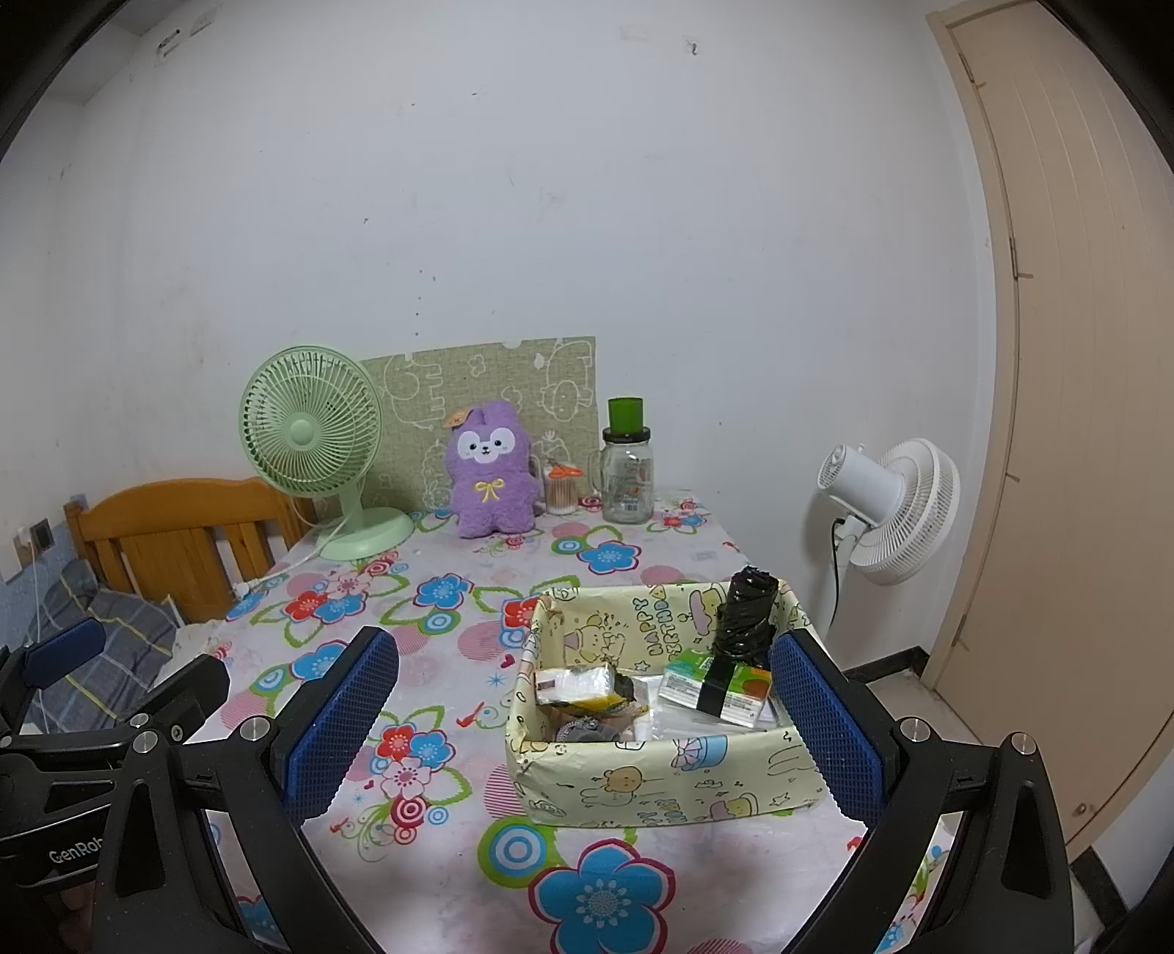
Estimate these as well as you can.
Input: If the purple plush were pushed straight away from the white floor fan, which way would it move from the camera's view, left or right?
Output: left
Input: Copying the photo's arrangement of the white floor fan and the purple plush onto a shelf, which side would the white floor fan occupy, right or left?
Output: right
